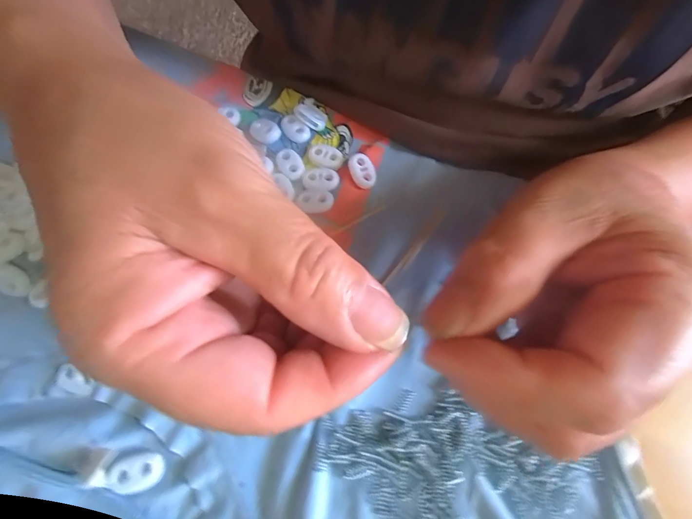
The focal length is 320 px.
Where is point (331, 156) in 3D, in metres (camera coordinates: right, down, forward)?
(-0.009, -0.066, 0.206)

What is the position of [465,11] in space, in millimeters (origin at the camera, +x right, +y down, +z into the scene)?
(52, -108, 141)

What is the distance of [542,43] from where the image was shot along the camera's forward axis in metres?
0.14

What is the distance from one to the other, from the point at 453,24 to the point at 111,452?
9.85 inches

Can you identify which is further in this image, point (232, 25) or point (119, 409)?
point (232, 25)

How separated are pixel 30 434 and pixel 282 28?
0.25 m

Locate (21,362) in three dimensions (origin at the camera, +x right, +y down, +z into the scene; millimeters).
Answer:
(-164, 52, 164)

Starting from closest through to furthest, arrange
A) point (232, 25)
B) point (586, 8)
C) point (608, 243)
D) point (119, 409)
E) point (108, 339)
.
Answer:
point (108, 339)
point (608, 243)
point (586, 8)
point (119, 409)
point (232, 25)

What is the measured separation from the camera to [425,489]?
0.487 ft

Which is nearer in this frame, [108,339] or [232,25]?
[108,339]

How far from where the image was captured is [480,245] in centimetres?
9.6

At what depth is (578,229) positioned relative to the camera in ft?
0.31

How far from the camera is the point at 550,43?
0.460 feet

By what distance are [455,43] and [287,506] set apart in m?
0.22

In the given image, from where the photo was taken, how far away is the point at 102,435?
0.499ft

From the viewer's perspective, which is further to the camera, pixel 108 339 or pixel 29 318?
pixel 29 318

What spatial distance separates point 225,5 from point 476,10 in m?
1.20

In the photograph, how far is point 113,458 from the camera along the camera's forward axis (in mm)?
149

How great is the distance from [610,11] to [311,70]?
0.493 feet

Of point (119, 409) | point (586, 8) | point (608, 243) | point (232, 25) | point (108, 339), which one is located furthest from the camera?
point (232, 25)

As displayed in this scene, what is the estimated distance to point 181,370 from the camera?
2.69 inches

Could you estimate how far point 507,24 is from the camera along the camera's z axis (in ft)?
0.45

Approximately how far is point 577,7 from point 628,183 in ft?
0.27
